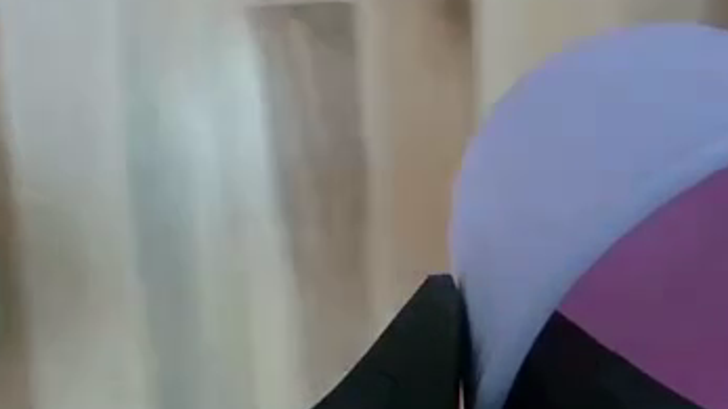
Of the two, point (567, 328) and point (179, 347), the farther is point (179, 347).
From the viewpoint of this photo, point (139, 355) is 27 cm away.
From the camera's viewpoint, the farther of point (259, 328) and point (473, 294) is point (259, 328).
